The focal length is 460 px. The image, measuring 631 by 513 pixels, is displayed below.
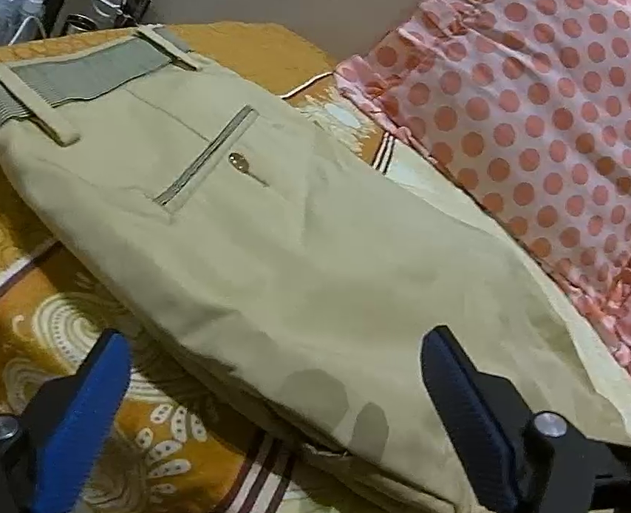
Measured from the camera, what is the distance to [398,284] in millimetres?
219

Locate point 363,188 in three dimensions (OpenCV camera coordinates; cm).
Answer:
(3.1, -4.2, 28.2)

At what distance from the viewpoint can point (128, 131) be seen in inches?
6.87

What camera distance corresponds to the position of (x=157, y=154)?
17.5 cm

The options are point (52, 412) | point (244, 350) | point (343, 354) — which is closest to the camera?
point (52, 412)

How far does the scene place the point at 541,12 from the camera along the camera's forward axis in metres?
0.46

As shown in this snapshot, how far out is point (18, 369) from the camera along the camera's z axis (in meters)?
0.11

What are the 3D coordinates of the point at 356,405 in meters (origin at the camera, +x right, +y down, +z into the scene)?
(0.013, 0.047, 0.137)

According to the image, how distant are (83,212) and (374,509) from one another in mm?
140

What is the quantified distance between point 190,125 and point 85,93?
5.6 cm

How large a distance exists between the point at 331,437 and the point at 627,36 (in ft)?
2.04

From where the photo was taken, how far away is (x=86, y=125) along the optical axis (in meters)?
0.16

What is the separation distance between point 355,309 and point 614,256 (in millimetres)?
533

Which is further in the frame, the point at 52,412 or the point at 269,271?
the point at 269,271

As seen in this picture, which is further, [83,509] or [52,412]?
[83,509]

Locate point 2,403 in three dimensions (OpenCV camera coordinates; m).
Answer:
(-0.105, 0.053, 0.123)

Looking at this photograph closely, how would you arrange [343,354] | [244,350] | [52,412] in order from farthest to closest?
[343,354], [244,350], [52,412]

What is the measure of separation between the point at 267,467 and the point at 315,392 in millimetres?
30

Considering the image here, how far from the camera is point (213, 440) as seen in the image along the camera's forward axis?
0.423 ft

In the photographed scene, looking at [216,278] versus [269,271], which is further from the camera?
[269,271]

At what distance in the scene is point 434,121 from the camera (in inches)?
20.02

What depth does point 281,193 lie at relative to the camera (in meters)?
0.22

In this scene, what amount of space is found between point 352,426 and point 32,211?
5.10 inches
